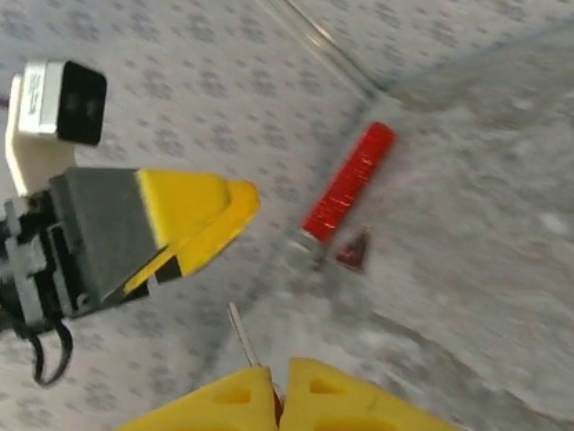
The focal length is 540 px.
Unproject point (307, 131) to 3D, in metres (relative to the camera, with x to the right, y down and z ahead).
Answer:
(0.033, -0.140, 0.898)

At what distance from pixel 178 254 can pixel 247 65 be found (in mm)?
613

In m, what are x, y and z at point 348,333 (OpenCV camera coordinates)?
(0.063, 0.122, 0.569)

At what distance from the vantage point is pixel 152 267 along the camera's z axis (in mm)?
229

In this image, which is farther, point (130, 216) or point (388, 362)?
point (388, 362)

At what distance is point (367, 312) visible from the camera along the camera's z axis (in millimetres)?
564

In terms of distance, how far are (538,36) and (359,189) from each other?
0.281 meters

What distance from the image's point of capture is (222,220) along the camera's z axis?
291 millimetres

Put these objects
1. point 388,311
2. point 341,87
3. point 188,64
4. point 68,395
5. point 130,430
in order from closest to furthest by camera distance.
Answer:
1. point 130,430
2. point 388,311
3. point 68,395
4. point 188,64
5. point 341,87

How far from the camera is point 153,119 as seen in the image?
0.785 metres

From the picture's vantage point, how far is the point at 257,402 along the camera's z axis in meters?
0.078

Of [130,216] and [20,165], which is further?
[20,165]

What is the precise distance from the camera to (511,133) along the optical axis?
556mm

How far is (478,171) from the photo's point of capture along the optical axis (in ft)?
1.843

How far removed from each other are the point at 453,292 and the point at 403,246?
10.7cm

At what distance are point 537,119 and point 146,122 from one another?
1.698ft

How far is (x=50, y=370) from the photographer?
0.722 m

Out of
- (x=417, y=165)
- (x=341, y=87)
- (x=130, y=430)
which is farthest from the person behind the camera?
(x=341, y=87)

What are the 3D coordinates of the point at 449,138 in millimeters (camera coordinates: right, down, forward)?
(193, -92, 643)

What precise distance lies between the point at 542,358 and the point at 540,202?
14.7 centimetres

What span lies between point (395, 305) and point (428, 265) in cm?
5.1

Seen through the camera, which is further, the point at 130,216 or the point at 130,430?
the point at 130,216

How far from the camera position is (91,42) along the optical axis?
0.745m
